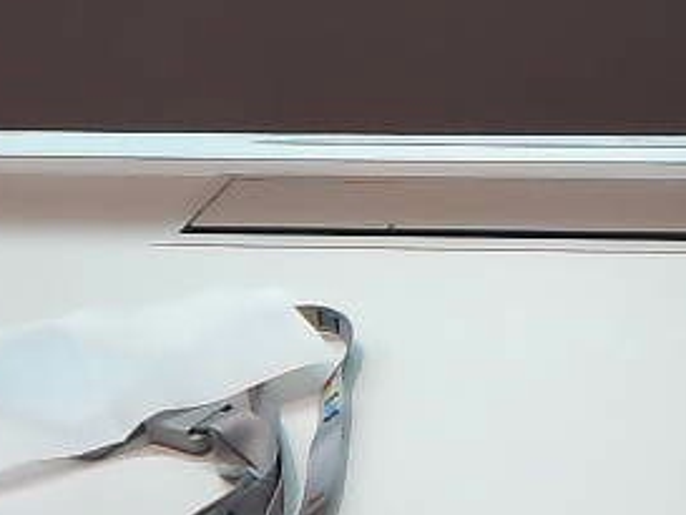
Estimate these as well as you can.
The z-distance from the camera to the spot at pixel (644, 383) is 477 mm.
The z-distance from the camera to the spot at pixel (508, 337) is 528 mm.
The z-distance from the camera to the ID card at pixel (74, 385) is 518 mm.
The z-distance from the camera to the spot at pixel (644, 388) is 475 mm.
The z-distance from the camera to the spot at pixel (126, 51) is 781 mm.
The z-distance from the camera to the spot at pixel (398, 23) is 728 mm.
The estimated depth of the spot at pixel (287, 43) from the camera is 752 mm.
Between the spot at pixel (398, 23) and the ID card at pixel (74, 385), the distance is 327 mm.
